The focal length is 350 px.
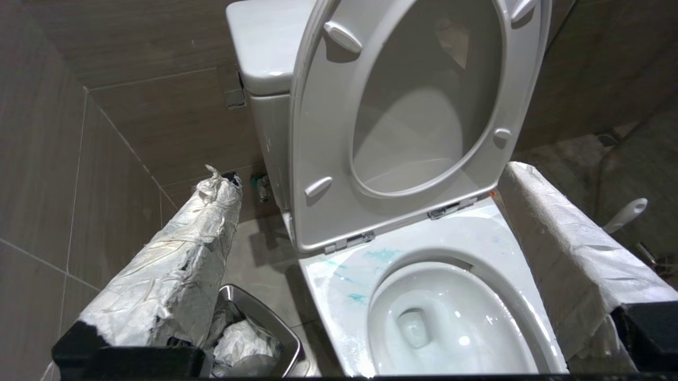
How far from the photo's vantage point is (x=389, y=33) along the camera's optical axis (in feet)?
1.101

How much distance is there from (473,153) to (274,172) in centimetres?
30.7

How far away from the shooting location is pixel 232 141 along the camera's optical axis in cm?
81.2

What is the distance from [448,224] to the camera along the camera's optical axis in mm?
647

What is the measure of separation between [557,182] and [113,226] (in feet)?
4.245

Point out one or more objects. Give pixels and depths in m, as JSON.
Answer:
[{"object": "bowl", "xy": [451, 323], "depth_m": 0.711}]

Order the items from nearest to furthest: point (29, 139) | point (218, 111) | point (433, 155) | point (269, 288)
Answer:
1. point (29, 139)
2. point (433, 155)
3. point (218, 111)
4. point (269, 288)

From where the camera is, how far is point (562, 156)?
1.247 m

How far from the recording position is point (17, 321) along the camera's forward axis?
332 mm

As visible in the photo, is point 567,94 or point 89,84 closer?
point 89,84

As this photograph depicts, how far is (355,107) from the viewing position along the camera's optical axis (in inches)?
15.27

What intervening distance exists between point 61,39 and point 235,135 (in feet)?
1.163

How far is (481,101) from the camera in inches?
19.59

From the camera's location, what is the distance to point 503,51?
0.415m

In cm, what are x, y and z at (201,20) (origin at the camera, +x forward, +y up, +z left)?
(54.7, 27.9, 22.2)

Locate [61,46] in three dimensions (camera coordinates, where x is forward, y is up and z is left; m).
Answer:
(0.506, 0.221, 0.414)

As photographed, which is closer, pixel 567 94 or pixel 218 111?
pixel 218 111

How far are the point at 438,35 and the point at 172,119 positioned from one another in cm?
55.1
